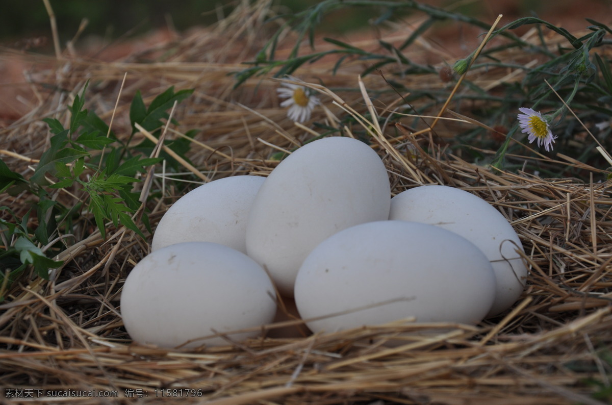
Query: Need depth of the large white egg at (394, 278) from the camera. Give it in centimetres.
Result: Maybe 31.7 cm.
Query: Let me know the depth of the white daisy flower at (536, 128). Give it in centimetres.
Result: 39.0 cm, roughly.
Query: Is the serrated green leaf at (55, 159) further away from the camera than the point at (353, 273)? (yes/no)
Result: yes
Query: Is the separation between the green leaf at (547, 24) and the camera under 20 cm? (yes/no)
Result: no
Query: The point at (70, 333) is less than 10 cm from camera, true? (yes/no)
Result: no
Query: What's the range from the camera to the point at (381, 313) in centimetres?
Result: I'd estimate 31.7 cm.
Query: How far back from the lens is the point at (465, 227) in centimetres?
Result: 35.6 cm.
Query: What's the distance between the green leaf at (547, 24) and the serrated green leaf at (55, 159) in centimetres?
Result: Close to 23.4 cm.
